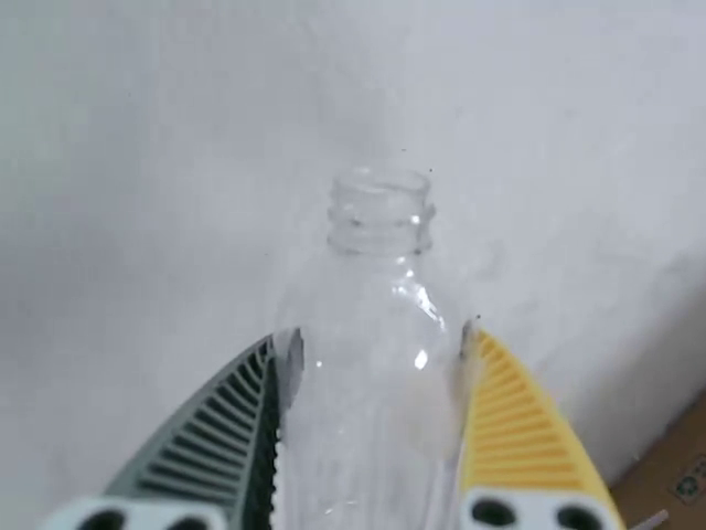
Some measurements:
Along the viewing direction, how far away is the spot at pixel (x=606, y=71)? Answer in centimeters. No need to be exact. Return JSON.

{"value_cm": 18}

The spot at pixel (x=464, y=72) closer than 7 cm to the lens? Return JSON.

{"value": false}

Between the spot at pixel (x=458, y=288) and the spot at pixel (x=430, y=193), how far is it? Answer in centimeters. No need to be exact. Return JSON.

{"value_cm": 4}

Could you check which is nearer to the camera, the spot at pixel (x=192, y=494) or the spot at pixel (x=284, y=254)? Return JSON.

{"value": "spot at pixel (x=192, y=494)"}

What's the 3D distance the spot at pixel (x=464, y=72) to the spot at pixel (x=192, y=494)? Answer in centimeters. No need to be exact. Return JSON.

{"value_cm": 16}

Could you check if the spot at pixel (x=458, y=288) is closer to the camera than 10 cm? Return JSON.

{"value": false}

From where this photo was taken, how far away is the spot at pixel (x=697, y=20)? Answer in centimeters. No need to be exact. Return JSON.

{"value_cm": 18}

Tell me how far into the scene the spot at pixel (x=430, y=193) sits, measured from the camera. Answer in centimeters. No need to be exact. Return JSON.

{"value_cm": 18}

